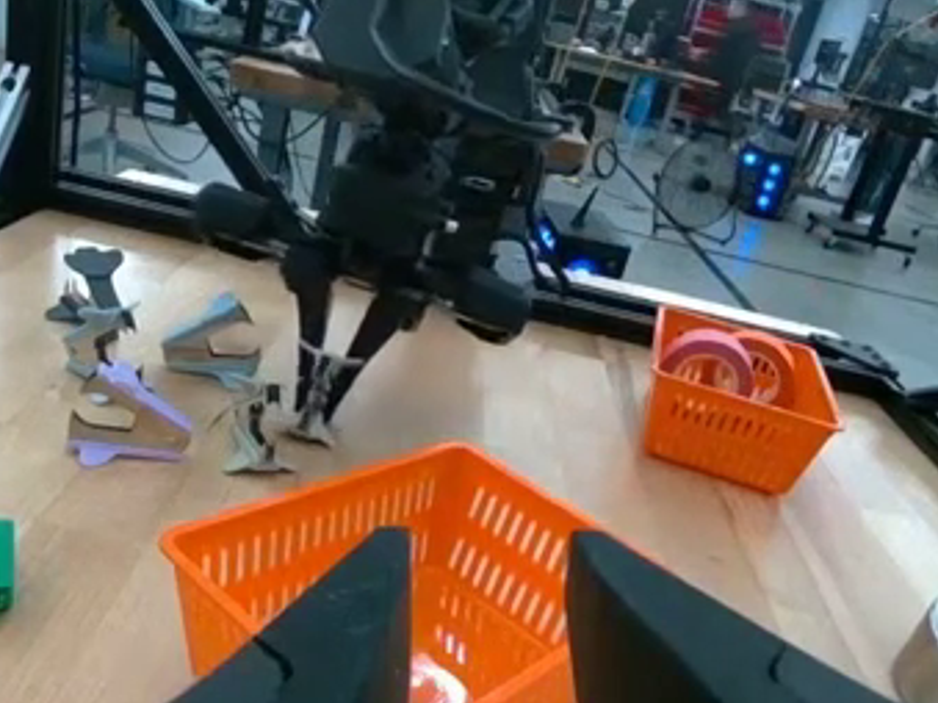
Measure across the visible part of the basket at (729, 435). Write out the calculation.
Real size ≈ 10.4 cm
Edges: (653, 380), (833, 433)
Size in the image = √((833 - 653)² + (433 - 380)²) = 188 px
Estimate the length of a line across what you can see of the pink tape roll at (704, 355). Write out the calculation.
Real size ≈ 5.5 cm
Edges: (670, 346), (750, 369)
Size in the image = √((750 - 670)² + (369 - 346)²) = 83 px
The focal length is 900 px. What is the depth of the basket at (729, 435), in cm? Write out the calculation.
Distance = focal length · real size / size in the image = 900 · 10.4 / 188 = 49.8 cm
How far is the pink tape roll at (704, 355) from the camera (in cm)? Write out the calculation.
Distance = focal length · real size / size in the image = 900 · 5.5 / 83 = 59.6 cm
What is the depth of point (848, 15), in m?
3.621
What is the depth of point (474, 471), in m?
0.377
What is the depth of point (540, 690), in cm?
29.2
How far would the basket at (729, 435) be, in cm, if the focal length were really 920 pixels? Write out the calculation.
Distance = focal length · real size / size in the image = 920 · 10.4 / 188 = 50.9 cm
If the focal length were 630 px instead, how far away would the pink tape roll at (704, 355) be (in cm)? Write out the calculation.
Distance = focal length · real size / size in the image = 630 · 5.5 / 83 = 41.7 cm
